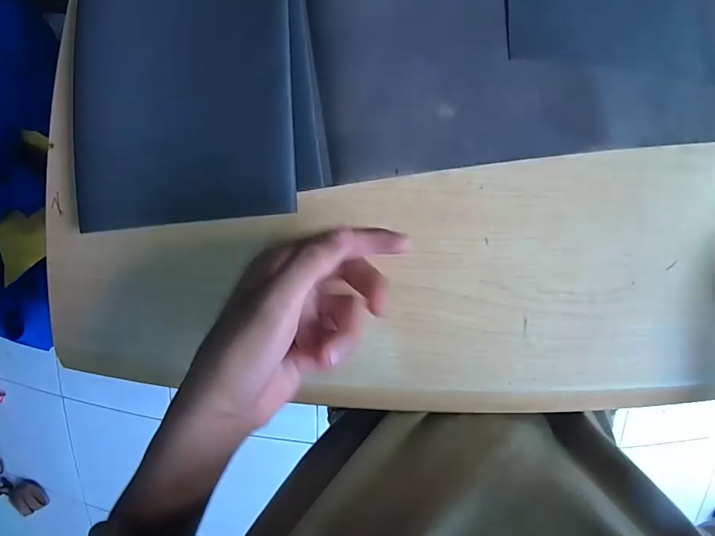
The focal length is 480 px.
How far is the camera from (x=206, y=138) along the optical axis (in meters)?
0.293

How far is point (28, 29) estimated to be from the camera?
24.19 inches

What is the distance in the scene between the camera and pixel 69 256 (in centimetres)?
32.6

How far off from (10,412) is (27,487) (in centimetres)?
26.5

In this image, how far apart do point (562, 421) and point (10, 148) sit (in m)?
0.881

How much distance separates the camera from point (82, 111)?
0.965 ft

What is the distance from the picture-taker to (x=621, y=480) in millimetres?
267

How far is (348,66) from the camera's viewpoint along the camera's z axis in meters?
0.293

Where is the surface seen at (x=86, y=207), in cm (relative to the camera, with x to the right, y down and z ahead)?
(-19.7, -4.2, 30.3)

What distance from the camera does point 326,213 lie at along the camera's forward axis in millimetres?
307

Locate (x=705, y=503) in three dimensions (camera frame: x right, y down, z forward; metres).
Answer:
(1.113, 0.777, 1.086)

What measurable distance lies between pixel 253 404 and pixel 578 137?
26.4 centimetres

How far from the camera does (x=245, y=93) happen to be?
290 mm

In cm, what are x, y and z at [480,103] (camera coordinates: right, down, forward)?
(8.0, -10.7, 29.0)

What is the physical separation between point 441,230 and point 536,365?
116 millimetres

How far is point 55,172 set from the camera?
325mm
